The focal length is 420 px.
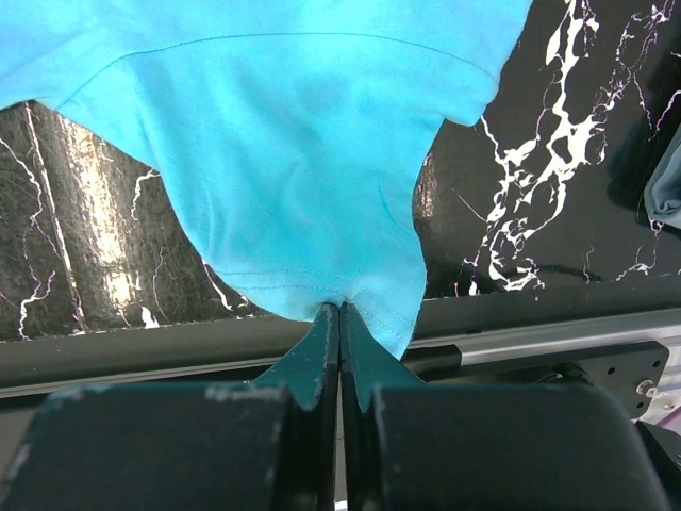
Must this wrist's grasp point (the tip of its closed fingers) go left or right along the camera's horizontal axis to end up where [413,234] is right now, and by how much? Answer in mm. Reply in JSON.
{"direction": "right", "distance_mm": 34}

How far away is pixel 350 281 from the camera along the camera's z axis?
0.17 m

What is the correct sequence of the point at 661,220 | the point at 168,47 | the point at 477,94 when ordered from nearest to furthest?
the point at 168,47 < the point at 477,94 < the point at 661,220

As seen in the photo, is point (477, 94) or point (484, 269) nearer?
point (477, 94)

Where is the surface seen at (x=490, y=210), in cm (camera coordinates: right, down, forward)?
(8.4, -2.9, 24.0)

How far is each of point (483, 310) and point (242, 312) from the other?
0.16 metres

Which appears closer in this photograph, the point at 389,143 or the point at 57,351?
the point at 389,143

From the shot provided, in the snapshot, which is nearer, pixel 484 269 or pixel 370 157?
pixel 370 157

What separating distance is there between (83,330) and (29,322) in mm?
25

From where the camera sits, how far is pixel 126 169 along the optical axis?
0.19 m

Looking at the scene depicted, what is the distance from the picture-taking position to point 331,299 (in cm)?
16.8

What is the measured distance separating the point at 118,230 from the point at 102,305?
43mm

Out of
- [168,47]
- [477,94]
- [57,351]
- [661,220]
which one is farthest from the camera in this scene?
[661,220]

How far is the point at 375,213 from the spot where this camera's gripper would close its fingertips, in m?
0.06

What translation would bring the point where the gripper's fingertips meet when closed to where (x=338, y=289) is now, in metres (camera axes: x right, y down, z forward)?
(-0.001, -0.008, 0.021)

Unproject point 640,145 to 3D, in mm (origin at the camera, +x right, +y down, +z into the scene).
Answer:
(175, -68, 244)

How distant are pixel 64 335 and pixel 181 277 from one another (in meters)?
0.07

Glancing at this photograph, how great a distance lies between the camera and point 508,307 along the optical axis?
0.29 meters

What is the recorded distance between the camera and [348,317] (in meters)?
0.13

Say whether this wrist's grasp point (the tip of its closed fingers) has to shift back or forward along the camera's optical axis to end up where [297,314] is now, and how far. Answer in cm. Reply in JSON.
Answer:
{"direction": "forward", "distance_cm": 2.0}

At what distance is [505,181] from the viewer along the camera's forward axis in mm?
235

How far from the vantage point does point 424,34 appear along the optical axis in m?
0.18

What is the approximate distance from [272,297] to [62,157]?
0.12 metres

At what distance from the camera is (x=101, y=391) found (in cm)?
3.4

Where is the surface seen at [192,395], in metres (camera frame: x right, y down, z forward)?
(-0.012, 0.011, 0.034)

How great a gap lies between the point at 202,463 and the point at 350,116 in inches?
7.14

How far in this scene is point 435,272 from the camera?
249mm
